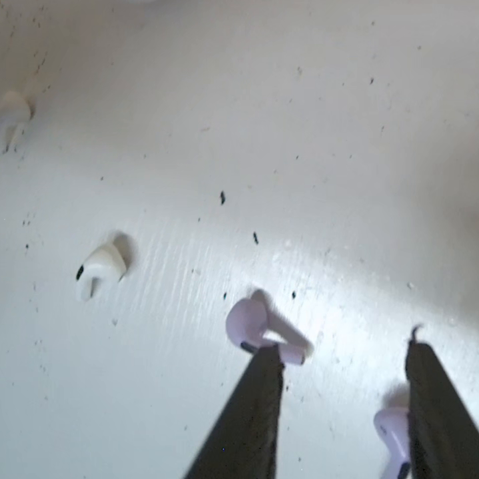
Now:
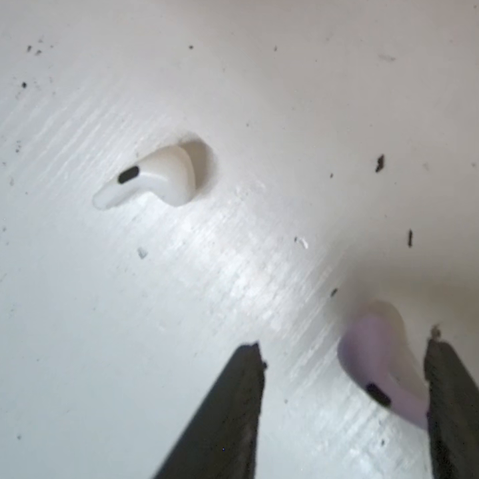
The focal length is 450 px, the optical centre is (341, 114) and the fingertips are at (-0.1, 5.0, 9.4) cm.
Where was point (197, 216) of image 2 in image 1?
[136, 282]
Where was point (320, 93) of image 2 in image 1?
[176, 171]
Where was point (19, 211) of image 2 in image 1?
[45, 326]
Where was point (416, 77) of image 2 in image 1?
[224, 133]
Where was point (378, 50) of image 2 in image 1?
[199, 127]
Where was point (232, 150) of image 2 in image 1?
[141, 231]
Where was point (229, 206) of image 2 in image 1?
[150, 268]
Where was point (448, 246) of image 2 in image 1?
[279, 232]
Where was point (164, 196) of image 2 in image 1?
[105, 278]
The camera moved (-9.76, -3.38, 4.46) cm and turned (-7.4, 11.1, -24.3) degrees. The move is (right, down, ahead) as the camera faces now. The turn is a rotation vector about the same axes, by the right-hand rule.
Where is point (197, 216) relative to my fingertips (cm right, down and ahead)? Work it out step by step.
Same point in image 1: (136, 282)
Lens distortion: small
Corrected for the turn = (136, 282) rotated by (7.4, -11.1, 24.3) degrees = (-18, 110)
Shift in x = -18 - 197 = -215 px
Pixels from centre = -18 - 341 = -359 px
Depth = (focal length * move right - pixels from centre * move ahead) / shift = (450 * (-9.76) - (-359) * 4.46) / (-215) = (-4392 - (-1601.14)) / (-215) = -2790.86 / (-215) = 13.0 cm
Right of the camera ~ -4.2 cm
Down from the camera ~ 2.8 cm
From the fingertips = (right, down, depth) - fingertips = (-4.2, 2.8, 13.0) - (-0.1, 5.0, 9.4) = (-4.1, -2.2, 3.6) cm
Between the fingers? no
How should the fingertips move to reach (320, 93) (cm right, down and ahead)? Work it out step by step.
Same point in image 1: (176, 171)
Lens distortion: small
Corrected for the turn = (176, 171) rotated by (7.4, -11.1, 24.3) degrees = (73, 17)
Shift in x = 73 - 320 = -247 px
Pixels from centre = 73 - 341 = -268 px
Depth = (focal length * move right - pixels from centre * move ahead) / shift = (450 * (-9.76) - (-268) * 4.46) / (-247) = (-4392 - (-1195.28)) / (-247) = -3196.72 / (-247) = 12.9 cm
Right of the camera = (x - centre x) * depth / focal length = (320 - 341) * 12.9 / 450 = -0.6 cm
Down from the camera = (y - centre y) * depth / focal length = (93 - 114) * 12.9 / 450 = -0.6 cm
From the fingertips = (right, down, depth) - fingertips = (-0.6, -0.6, 12.9) - (-0.1, 5.0, 9.4) = (-0.5, -5.6, 3.5) cm
Between the fingers? no
